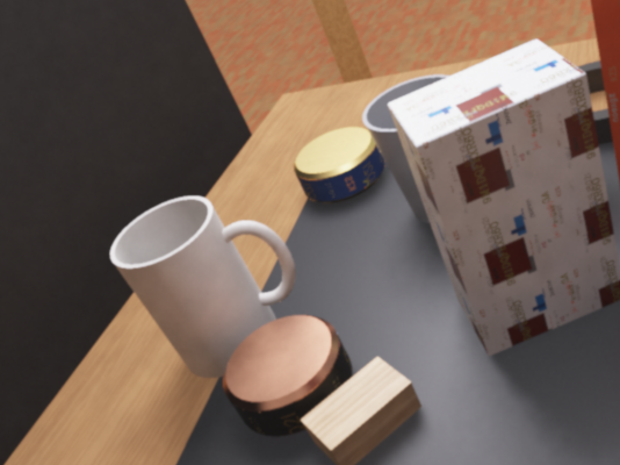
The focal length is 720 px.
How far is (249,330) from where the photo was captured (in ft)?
1.778

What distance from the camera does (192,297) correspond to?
509mm

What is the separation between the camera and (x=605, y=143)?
59.7 centimetres

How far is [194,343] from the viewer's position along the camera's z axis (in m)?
0.533

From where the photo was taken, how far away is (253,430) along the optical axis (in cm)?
48.8

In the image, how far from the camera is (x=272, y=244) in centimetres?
52.7

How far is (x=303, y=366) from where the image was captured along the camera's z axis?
18.58 inches

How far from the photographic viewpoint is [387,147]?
559 millimetres

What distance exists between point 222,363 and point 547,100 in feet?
0.997

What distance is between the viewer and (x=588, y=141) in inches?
15.40

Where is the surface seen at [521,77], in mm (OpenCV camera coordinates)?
(116, -85, 392)

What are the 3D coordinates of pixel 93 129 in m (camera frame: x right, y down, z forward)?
(-0.227, -0.108, 0.785)

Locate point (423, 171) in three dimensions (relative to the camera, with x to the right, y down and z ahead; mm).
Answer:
(62, -33, 392)
